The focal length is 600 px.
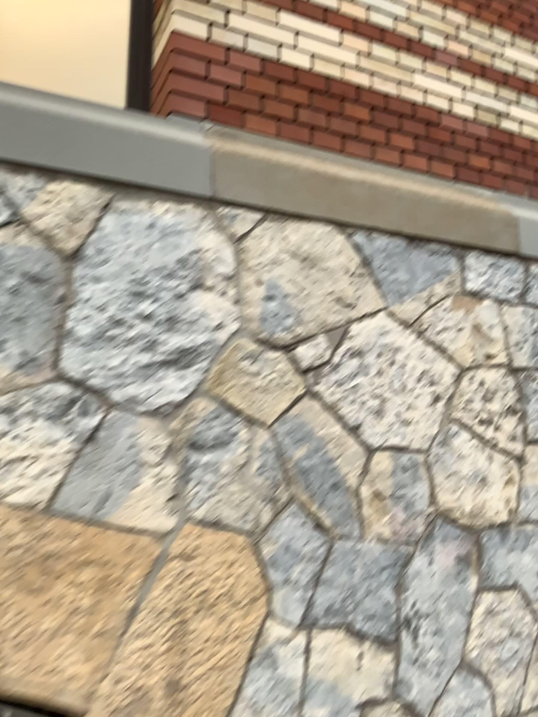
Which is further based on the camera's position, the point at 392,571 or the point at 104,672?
the point at 392,571

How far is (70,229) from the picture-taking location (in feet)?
5.17

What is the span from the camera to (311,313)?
186 cm

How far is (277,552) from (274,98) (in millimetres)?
1488

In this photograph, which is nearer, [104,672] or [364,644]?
[104,672]

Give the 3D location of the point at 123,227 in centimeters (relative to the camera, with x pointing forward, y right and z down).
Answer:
(164, -40, -34)

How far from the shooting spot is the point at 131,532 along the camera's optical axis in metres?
1.51

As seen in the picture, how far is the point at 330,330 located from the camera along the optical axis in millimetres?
1882

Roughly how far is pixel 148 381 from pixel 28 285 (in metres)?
0.39

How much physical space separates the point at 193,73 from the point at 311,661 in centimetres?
183

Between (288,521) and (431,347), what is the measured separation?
0.79m

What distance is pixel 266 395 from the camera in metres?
1.75

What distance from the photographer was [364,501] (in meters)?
1.84

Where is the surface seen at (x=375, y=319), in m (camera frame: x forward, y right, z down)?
(1.97, 0.35, -0.10)

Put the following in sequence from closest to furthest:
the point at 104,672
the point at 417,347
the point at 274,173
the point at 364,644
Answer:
1. the point at 104,672
2. the point at 364,644
3. the point at 274,173
4. the point at 417,347

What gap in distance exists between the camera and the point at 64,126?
1620 millimetres

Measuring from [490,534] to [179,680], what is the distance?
3.70ft

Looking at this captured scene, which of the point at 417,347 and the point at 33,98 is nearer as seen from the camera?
the point at 33,98

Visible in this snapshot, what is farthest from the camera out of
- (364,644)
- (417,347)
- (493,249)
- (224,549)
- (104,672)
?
(493,249)

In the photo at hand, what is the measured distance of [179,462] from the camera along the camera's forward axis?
1599 millimetres

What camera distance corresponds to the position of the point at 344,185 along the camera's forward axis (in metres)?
2.01

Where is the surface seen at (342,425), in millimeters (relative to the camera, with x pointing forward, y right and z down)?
(1850, 229, 232)

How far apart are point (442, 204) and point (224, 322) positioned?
1.00 m
